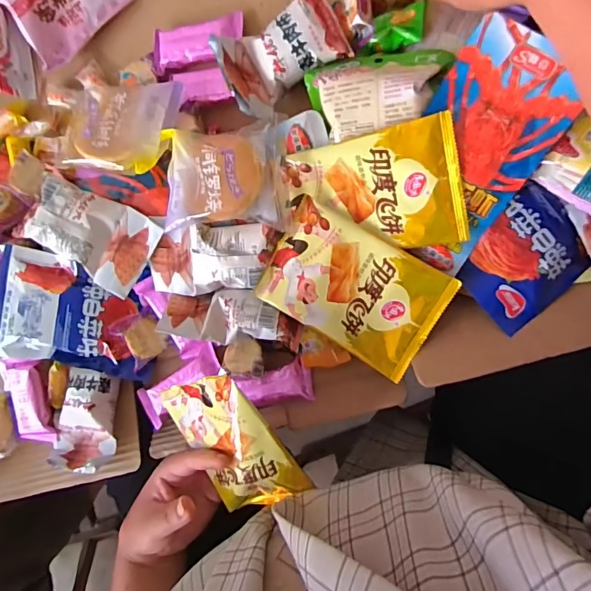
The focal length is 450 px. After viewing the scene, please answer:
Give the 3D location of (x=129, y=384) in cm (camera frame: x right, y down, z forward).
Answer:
(-18.4, 9.8, 49.5)

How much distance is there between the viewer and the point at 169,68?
0.445m

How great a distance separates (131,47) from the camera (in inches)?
18.52

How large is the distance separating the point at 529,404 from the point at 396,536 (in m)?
0.177

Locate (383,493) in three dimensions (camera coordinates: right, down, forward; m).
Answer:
(0.066, 0.150, 0.337)

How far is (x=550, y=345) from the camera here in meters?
0.361

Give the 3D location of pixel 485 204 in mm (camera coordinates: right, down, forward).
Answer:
(157, -75, 368)

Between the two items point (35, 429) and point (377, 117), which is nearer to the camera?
point (377, 117)

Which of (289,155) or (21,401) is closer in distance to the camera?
(289,155)

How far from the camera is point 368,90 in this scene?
374 millimetres

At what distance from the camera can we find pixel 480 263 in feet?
1.266

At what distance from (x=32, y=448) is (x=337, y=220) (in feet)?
1.434

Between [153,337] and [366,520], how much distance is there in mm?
269

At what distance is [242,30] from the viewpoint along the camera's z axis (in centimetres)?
43.0

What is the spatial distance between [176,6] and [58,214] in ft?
0.807

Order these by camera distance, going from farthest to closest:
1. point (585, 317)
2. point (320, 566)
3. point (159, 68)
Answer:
point (159, 68)
point (585, 317)
point (320, 566)

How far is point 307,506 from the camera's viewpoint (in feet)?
1.202

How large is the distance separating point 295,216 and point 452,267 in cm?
14.5

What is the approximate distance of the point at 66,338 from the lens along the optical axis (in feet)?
1.516

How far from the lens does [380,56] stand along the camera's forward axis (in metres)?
0.393

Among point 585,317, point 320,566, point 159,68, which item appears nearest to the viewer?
point 320,566

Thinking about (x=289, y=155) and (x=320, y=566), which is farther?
(x=289, y=155)

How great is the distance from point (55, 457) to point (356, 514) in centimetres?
33.0
